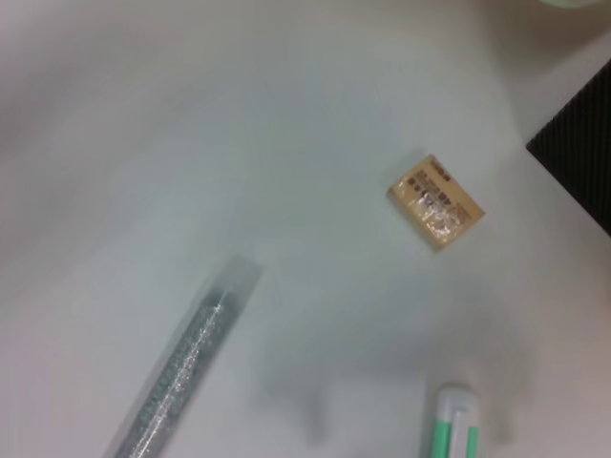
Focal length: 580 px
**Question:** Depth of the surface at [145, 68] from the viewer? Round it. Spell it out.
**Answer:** twenty-five centimetres

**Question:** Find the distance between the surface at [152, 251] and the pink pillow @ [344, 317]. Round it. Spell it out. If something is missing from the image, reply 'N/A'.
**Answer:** N/A

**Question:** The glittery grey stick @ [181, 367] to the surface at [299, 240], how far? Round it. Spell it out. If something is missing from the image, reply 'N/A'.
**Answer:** seven centimetres

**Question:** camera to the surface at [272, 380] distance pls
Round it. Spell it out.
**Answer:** twenty-two centimetres

